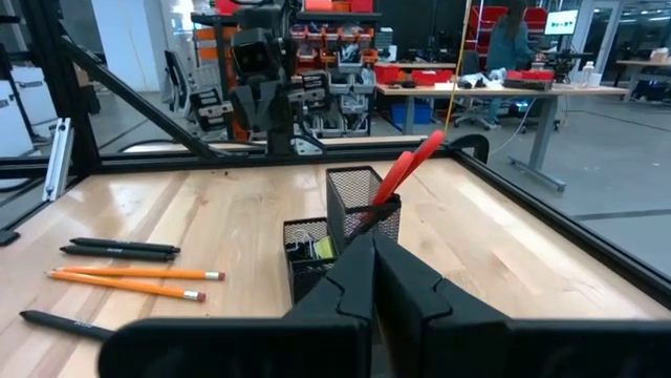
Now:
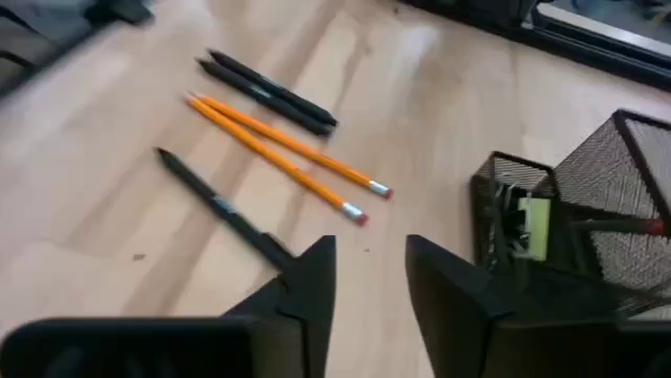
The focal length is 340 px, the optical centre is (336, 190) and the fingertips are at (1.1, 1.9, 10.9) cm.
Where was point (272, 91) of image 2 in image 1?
[124, 247]
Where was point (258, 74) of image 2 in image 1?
[113, 240]
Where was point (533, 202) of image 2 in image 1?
[320, 241]
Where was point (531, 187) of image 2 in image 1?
[320, 234]
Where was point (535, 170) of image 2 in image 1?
[317, 223]
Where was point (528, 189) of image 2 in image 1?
[319, 236]
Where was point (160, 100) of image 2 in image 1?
[27, 282]
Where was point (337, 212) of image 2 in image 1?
[181, 300]
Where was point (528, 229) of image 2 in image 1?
[318, 256]
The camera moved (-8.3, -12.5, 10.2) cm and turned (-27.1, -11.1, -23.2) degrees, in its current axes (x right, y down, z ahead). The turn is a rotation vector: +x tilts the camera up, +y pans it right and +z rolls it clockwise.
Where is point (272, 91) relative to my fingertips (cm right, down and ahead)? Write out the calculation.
In image 1: (124, 247)
Lens distortion: small
Without the rotation = (124, 247) rotated by (27.1, 11.1, 23.2) degrees = (219, 12)
Shift in y = 12 - 91 = -79 px
Pixels from centre = 12 - 190 = -178 px
Depth = (focal length * move down - pixels from centre * move ahead) / shift = (340 * (-12.5) - (-178) * 10.2) / (-79) = (-4250 - (-1815.6)) / (-79) = -2434.4 / (-79) = 30.8 cm
Right of the camera = (x - centre x) * depth / focal length = (272 - 336) * 30.8 / 340 = -5.8 cm
Down from the camera = (y - centre y) * depth / focal length = (91 - 190) * 30.8 / 340 = -9.0 cm
From the fingertips = (right, down, depth) - fingertips = (-5.8, -9.0, 30.8) - (1.1, 1.9, 10.9) = (-6.9, -10.9, 19.9) cm
Between the fingers? no
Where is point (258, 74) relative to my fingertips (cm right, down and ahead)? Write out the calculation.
In image 1: (113, 240)
Lens distortion: small
Without the rotation = (113, 240) rotated by (27.1, 11.1, 23.2) degrees = (211, 0)
Shift in y = 0 - 74 = -74 px
Pixels from centre = 0 - 190 = -190 px
Depth = (focal length * move down - pixels from centre * move ahead) / shift = (340 * (-12.5) - (-190) * 10.2) / (-74) = (-4250 - (-1938)) / (-74) = -2312 / (-74) = 31.2 cm
Right of the camera ≈ -7.2 cm
Down from the camera ≈ -10.8 cm
From the fingertips = (right, down, depth) - fingertips = (-7.2, -10.8, 31.2) - (1.1, 1.9, 10.9) = (-8.3, -12.7, 20.3) cm
Between the fingers? no
